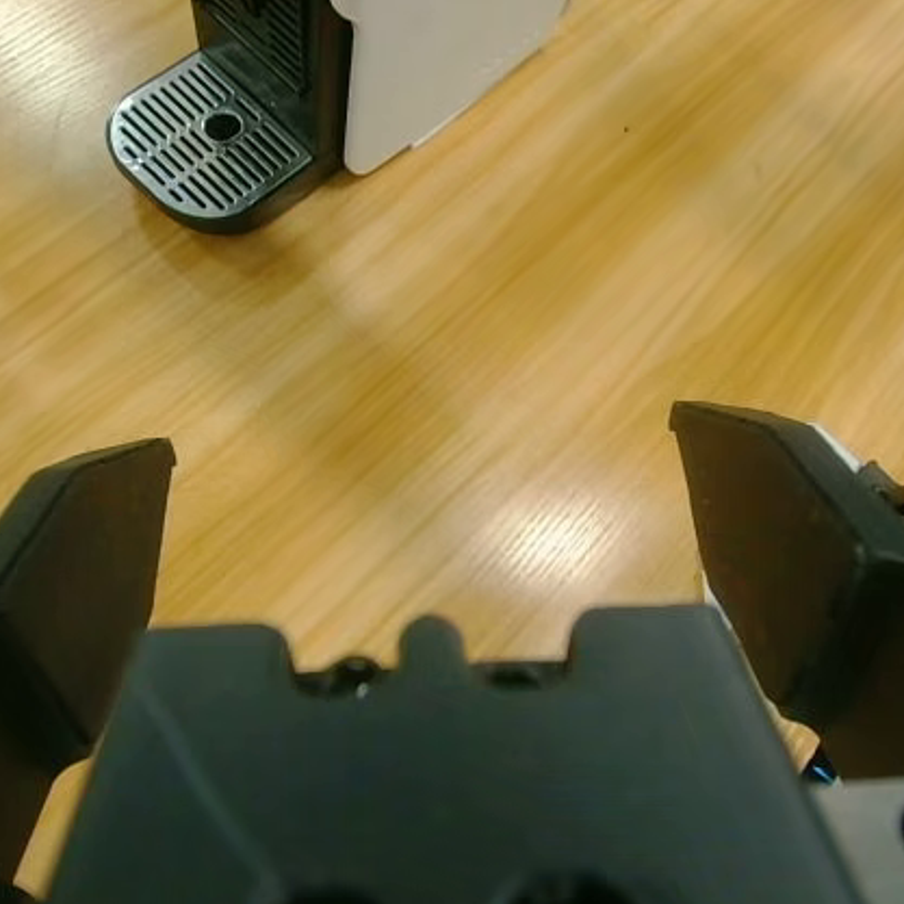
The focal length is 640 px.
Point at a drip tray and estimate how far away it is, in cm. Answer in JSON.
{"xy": [194, 141], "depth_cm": 31.6}
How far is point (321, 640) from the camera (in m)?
0.296
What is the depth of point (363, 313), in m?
0.339
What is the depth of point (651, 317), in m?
0.373
